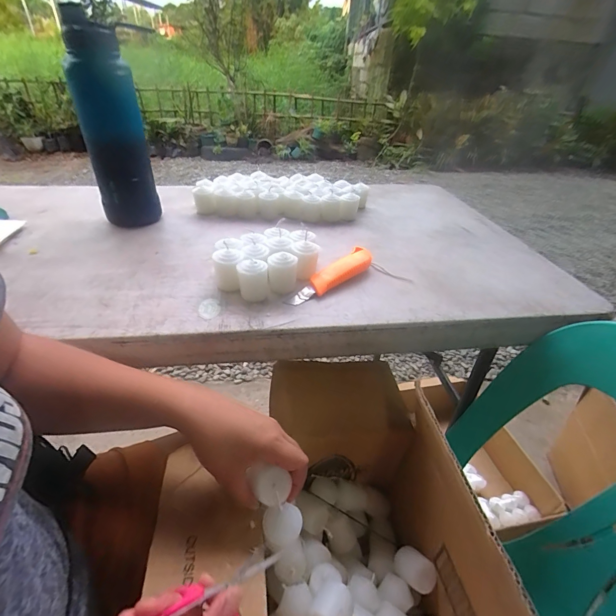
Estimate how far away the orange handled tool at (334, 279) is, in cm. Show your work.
Edge pixels: (290, 305), (370, 252)
Actual size across the view ~ 13.3 cm
Size in the image = sqrt((370 - 290)**2 + (305 - 252)**2) = 96 px
Focal length ~ 340 px
Depth = focal length * actual size / size in the image = 340 * 13.3 / 96 = 47.1 cm
